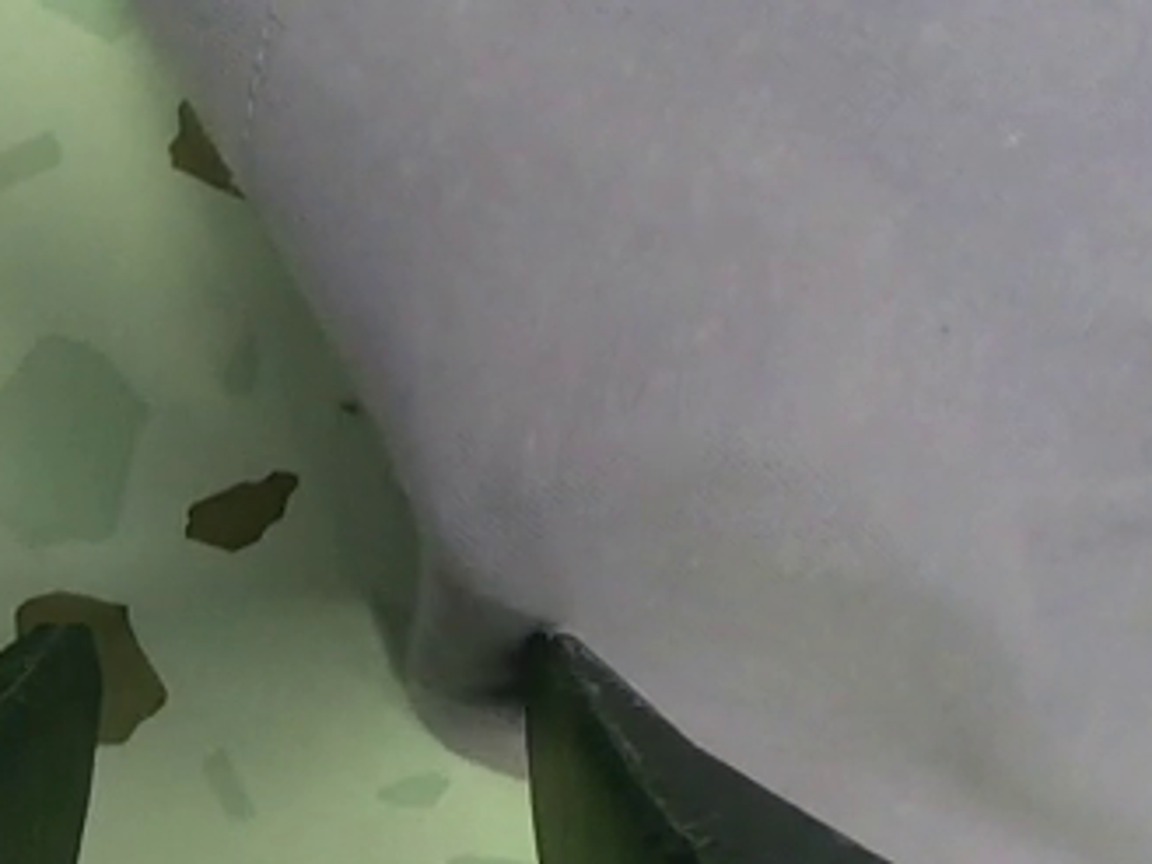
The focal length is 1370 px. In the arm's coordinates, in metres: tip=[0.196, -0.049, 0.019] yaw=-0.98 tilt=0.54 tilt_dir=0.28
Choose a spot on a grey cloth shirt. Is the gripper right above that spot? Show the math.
Grey cloth shirt: at (831, 75)
Going straight down, the gripper lands at: (293, 613)
Offset right in the picture ≈ 0.059 m
Offset up in the picture ≈ 0.061 m
Picture right, in the arm's axes = (cos(yaw), sin(yaw)) = (cos(-0.98), sin(-0.98)) = (0.557, -0.830)
Picture up, in the arm's axes = (-sin(yaw), cos(yaw)) = (0.830, 0.557)
Move = offset right × picture right + offset up × picture up = 0.059 × (0.557, -0.830) + 0.061 × (0.830, 0.557) = (0.083, -0.015) m
Goal = tip + move = (0.196, -0.049) + (0.083, -0.015) = (0.279, -0.064) m
Distance to move = √(0.083² + (-0.015)²) = 0.084 m
Lined up (within 0.02 m)? 0.084 ≥ 0.02, so no
